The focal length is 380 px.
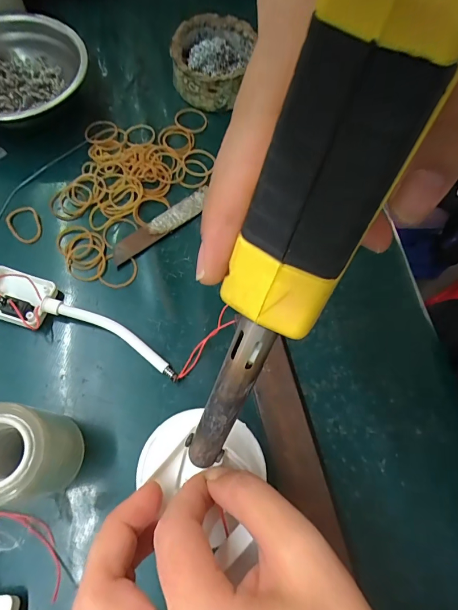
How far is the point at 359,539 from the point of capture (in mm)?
238

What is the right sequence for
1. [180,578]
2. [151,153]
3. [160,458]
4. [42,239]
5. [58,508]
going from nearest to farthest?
1. [180,578]
2. [160,458]
3. [58,508]
4. [42,239]
5. [151,153]

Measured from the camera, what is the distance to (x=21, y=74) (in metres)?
0.368

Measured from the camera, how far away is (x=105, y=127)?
0.363m

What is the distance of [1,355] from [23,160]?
18.2cm

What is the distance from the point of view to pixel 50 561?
231 mm

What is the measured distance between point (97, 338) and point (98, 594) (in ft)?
0.576

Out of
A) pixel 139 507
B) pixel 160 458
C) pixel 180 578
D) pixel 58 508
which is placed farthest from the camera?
pixel 58 508

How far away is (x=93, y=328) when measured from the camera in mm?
281

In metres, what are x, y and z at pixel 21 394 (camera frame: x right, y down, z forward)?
(-0.147, 0.064, 0.266)

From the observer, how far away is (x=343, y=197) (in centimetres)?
7.6

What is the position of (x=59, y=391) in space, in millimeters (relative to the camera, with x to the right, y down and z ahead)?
(-122, 62, 269)

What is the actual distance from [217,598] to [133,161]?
1.061 feet

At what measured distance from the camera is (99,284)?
301 millimetres

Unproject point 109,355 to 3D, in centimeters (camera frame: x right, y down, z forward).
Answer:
(-8.8, 3.7, 27.6)

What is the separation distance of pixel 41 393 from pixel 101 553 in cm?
15.5

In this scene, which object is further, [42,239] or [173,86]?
[173,86]

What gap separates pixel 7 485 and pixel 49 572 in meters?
0.084

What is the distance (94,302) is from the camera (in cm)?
29.7

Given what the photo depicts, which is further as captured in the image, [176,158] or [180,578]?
[176,158]

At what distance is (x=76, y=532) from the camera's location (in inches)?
9.31

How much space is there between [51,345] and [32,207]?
126mm
